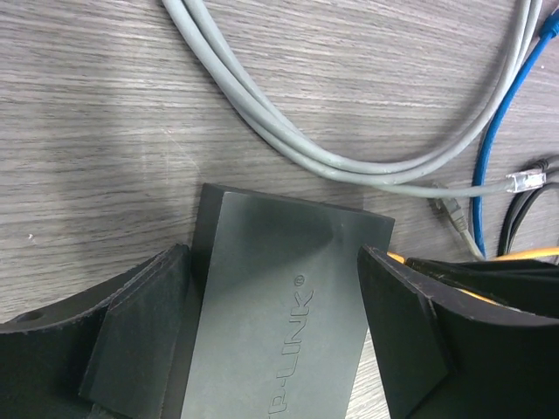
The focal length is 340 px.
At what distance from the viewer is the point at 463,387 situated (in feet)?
0.222

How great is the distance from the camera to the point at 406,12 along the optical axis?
19.0 cm

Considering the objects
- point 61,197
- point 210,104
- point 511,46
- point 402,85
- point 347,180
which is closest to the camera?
point 61,197

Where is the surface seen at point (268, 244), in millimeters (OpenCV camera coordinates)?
(-5, 14, 144)

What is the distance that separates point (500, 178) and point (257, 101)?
224mm

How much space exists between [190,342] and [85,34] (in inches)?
4.78

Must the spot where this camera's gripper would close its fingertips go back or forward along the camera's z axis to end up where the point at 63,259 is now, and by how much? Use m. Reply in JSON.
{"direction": "back", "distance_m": 0.020}

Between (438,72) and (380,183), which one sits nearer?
(380,183)

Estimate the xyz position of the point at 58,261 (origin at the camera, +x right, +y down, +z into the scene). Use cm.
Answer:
(-8.4, 1.9, 12.9)

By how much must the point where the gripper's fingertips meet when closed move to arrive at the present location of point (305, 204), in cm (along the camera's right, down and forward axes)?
(1.4, -2.1, 0.2)

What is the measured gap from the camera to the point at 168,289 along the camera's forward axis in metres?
0.121

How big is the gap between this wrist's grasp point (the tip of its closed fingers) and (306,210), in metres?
0.024

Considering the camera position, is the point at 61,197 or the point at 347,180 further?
the point at 347,180

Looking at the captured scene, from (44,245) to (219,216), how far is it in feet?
0.215

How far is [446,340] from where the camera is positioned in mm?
72

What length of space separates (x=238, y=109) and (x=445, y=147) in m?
0.139

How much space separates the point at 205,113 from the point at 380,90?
0.103m

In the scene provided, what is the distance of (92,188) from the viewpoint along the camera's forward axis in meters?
0.130

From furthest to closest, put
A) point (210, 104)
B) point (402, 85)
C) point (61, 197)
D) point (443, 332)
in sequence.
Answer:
point (402, 85), point (210, 104), point (61, 197), point (443, 332)

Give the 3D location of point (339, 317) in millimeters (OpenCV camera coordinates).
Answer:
(30, 54, 175)

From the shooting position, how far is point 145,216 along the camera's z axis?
14.2cm

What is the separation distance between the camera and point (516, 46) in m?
0.231

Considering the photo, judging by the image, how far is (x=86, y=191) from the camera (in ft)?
0.424

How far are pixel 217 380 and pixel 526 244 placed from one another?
312 mm

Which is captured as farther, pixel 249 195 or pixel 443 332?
pixel 249 195

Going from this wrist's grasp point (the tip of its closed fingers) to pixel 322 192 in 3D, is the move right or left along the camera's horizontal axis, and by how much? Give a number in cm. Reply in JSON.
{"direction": "right", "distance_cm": 2.6}

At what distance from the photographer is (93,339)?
0.237 ft
